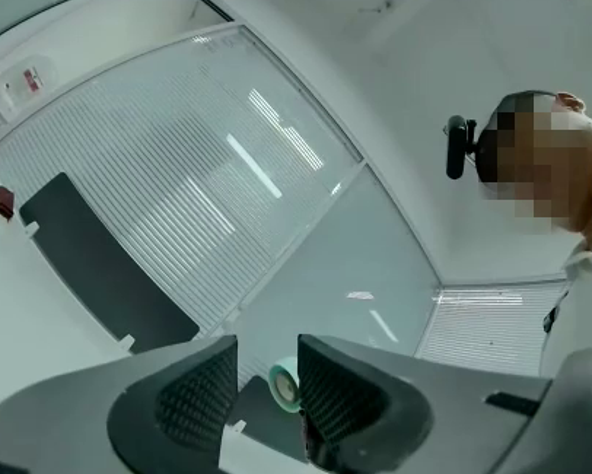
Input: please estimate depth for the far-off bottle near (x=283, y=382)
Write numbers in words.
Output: two hundred twenty-six millimetres
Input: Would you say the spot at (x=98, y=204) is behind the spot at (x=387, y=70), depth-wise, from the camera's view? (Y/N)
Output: N
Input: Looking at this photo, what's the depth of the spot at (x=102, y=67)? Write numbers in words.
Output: six hundred forty millimetres
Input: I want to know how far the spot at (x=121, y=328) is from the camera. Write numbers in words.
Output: six hundred seven millimetres
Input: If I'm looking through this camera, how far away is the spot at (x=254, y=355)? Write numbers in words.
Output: eight hundred seventy-two millimetres
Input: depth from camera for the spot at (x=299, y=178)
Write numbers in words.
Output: one thousand one hundred thirty-four millimetres
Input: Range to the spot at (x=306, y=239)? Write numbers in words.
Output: one thousand ninety-six millimetres
